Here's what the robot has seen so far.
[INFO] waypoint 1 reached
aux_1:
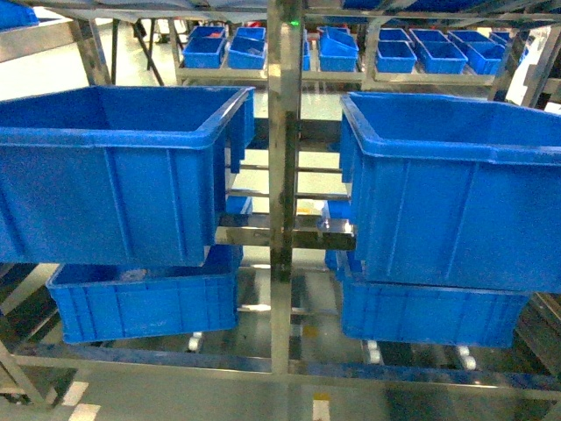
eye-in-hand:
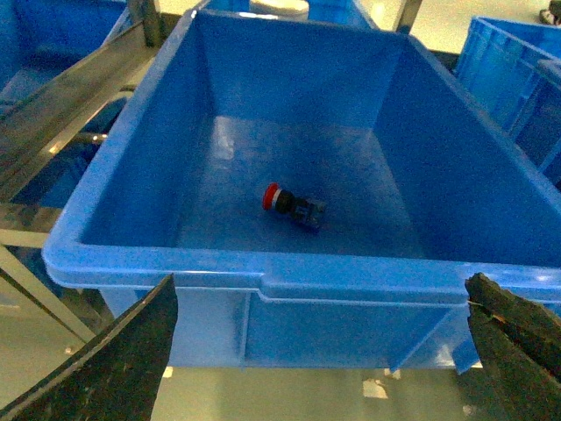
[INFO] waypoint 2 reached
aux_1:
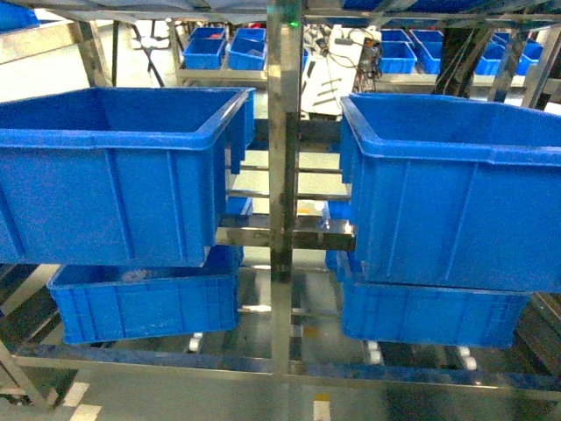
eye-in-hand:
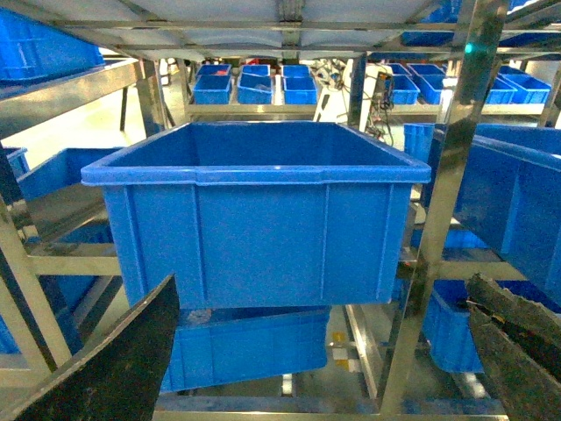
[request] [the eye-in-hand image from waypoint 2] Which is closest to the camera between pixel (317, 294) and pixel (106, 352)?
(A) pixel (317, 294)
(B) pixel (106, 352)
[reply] B
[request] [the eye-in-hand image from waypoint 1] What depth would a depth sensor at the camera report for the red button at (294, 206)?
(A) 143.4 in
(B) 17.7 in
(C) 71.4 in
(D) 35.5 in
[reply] B
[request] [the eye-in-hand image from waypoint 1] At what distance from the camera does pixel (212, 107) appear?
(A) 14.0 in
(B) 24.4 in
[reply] B
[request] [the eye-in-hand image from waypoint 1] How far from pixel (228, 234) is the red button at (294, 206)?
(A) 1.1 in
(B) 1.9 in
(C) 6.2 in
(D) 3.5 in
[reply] D
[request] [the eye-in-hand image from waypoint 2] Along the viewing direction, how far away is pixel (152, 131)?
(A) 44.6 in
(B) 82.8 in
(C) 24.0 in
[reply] A
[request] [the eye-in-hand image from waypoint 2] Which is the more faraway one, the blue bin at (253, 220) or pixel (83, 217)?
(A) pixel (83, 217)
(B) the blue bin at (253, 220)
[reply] A
